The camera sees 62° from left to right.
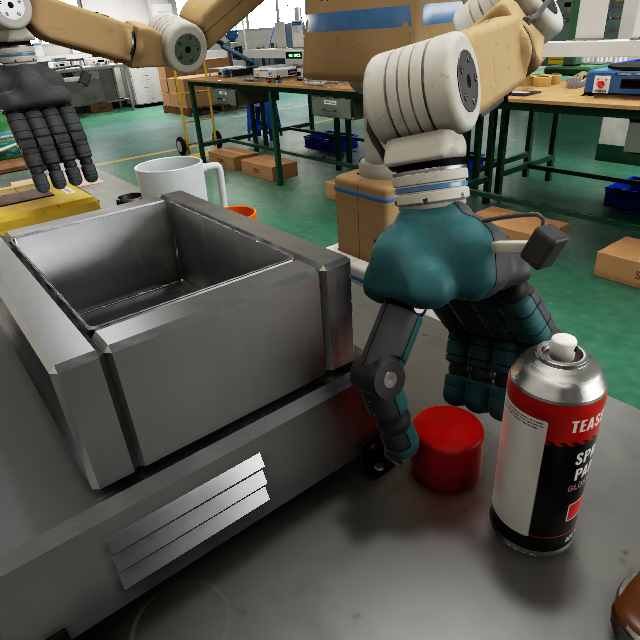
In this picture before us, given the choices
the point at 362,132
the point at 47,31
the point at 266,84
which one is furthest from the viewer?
the point at 362,132

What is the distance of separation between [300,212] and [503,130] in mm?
1480

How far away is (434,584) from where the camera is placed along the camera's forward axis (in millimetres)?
399

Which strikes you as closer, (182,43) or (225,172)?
(182,43)

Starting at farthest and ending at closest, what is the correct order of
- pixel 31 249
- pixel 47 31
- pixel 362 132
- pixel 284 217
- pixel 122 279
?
pixel 362 132 → pixel 284 217 → pixel 47 31 → pixel 122 279 → pixel 31 249

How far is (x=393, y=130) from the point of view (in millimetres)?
412

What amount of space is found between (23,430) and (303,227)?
3218mm

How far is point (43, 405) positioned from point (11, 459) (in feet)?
0.208

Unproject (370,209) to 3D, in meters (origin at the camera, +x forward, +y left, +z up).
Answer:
(1.196, -0.113, 0.248)

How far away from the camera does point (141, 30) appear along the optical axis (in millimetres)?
1032

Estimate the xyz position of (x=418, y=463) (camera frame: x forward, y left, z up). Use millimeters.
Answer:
(475, -88, -128)

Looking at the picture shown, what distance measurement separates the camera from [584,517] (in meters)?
0.442

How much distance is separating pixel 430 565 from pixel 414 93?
1.165 feet

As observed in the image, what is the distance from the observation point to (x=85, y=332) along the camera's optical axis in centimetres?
34.7

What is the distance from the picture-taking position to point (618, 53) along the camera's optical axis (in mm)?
2778

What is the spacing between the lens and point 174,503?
37.3 centimetres

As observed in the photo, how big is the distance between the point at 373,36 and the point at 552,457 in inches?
34.64

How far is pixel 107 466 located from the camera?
1.139 ft

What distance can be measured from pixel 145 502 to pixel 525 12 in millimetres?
622

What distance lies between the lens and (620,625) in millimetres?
345

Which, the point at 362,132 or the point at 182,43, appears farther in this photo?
the point at 362,132

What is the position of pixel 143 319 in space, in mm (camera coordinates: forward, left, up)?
(349, 116, 0)

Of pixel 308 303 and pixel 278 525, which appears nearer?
pixel 308 303
